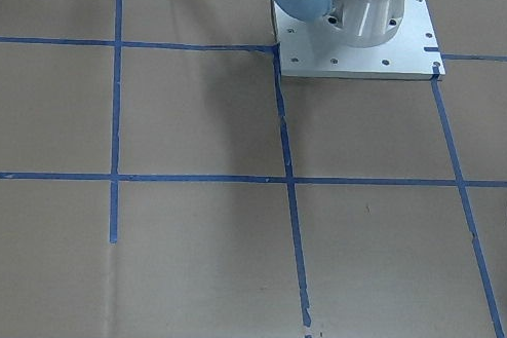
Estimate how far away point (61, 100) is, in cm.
103.2
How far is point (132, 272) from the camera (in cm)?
90.1
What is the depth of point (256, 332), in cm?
86.7
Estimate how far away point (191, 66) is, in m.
1.081
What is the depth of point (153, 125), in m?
1.020
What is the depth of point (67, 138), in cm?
99.9
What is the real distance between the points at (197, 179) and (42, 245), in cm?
22.9
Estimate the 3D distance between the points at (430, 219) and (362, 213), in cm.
9.2
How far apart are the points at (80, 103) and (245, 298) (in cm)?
37.6
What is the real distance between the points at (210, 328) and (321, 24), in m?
0.526
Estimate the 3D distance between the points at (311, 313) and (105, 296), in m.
0.255
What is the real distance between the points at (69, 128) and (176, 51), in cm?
21.8
